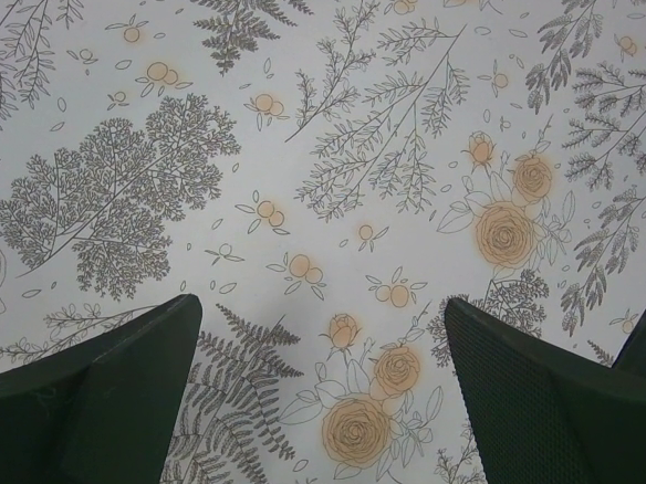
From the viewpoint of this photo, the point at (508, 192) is 11 in away.
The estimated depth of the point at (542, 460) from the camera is 3 in.
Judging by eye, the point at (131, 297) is 9 in from the camera.
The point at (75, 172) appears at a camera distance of 9 in.
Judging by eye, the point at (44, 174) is 9 in from the camera.
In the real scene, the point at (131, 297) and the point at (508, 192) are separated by 9 in, point to point.
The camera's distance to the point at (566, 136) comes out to 11 in.
